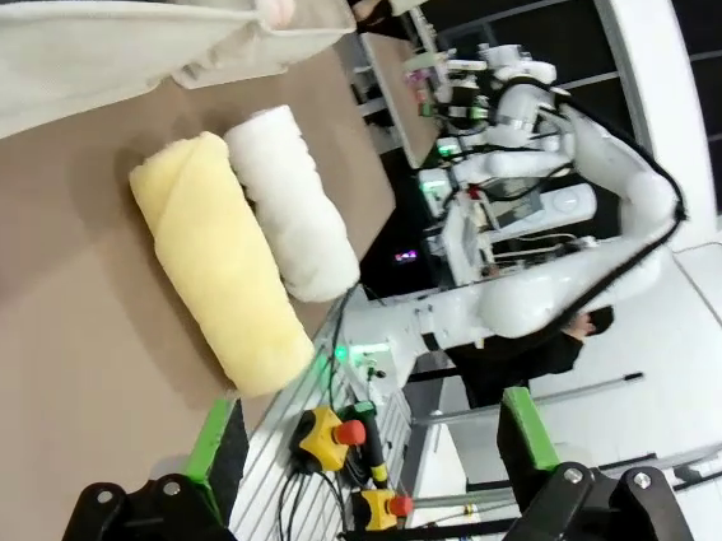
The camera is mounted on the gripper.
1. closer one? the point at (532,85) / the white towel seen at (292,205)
white towel seen at (292,205)
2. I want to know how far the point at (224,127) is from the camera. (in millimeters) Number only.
480
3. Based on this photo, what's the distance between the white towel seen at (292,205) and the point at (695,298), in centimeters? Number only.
394.8
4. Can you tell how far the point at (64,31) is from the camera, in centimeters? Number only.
16.6
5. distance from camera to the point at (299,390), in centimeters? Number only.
74.2
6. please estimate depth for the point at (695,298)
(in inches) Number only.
124.2
